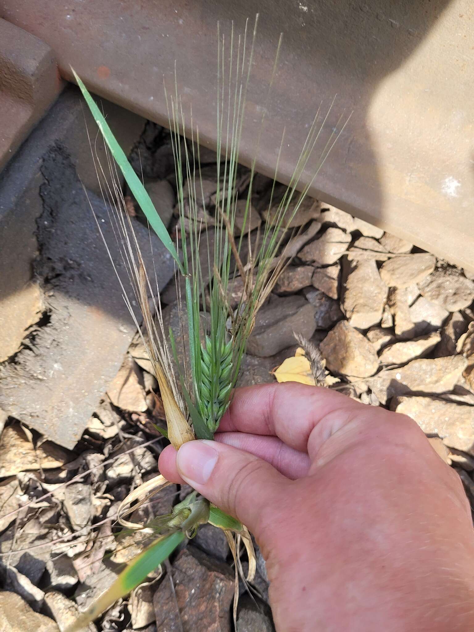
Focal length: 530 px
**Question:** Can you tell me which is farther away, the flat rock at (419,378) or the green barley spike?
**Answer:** flat rock

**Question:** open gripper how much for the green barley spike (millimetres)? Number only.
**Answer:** 13

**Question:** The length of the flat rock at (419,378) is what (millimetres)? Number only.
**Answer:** 58

